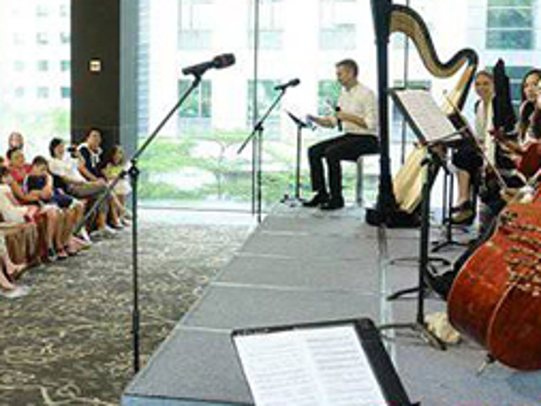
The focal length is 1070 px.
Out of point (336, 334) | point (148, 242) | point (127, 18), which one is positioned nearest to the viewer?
point (336, 334)

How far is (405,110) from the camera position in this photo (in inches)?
198

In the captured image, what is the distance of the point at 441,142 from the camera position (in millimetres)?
4991

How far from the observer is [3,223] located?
9657mm

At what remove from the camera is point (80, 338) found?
7.12 m

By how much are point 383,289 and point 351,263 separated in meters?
0.87

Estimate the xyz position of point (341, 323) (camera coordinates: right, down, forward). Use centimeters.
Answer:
(22, 37, 332)

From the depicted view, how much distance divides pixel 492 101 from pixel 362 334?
6434 millimetres

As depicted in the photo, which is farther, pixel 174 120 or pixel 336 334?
pixel 174 120

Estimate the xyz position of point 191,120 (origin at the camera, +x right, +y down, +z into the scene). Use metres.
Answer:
(-1.07, -1.11, 14.41)

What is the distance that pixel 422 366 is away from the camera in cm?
463

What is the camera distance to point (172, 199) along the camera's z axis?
14.8 meters

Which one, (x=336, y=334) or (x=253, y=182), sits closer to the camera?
(x=336, y=334)

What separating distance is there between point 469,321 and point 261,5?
9.97 m

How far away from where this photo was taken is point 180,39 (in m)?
14.2

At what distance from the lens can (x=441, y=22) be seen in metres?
13.3

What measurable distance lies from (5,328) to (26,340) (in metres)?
0.45

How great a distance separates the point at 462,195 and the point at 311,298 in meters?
4.13

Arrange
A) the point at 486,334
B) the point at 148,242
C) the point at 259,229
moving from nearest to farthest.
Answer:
the point at 486,334 → the point at 259,229 → the point at 148,242

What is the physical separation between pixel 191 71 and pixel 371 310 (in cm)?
157

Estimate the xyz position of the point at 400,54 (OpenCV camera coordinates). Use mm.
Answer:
(1547, -1778, 13212)

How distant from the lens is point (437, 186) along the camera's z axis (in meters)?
13.0
